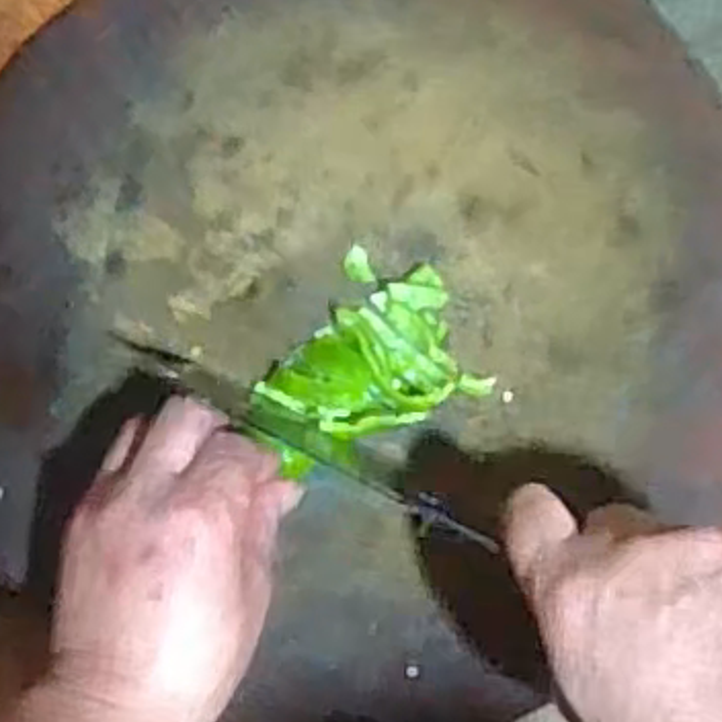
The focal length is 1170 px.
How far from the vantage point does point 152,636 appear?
391mm

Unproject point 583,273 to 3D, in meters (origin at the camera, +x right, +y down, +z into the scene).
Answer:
(0.093, -0.036, 0.512)

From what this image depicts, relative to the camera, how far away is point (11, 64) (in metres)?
0.536

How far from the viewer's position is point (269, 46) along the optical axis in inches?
20.58

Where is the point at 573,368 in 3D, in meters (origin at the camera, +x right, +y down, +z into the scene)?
(0.088, 0.004, 0.504)

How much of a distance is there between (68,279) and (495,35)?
0.215 m

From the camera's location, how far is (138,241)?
508mm

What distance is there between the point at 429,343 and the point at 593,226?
0.088 meters

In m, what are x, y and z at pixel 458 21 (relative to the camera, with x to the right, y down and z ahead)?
(0.041, -0.148, 0.528)

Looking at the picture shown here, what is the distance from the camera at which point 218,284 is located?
1.659ft

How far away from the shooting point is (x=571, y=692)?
0.367 m

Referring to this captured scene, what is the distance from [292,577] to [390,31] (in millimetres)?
241

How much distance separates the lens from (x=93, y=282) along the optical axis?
503mm

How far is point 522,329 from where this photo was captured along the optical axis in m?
0.507

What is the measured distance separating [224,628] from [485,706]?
13.6 centimetres

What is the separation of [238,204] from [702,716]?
11.09 inches

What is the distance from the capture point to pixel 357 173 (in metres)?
0.518

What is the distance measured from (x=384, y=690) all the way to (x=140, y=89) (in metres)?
0.279
